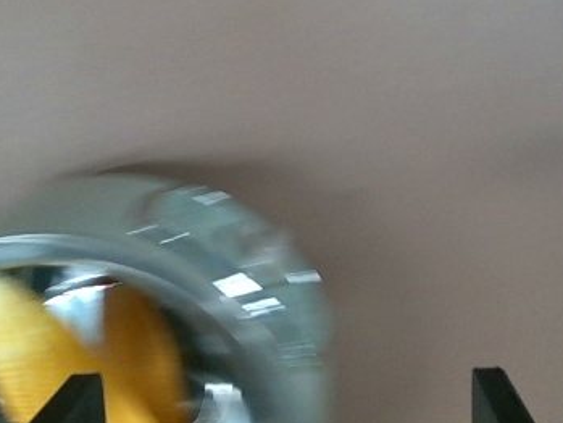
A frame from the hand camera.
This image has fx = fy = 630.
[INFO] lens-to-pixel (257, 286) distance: 31.9 cm
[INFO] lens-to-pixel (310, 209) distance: 40.7 cm
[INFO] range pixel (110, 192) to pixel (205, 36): 11.5 cm
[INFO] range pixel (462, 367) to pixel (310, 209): 15.1 cm
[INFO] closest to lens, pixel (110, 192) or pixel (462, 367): pixel (110, 192)
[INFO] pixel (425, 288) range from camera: 41.5 cm
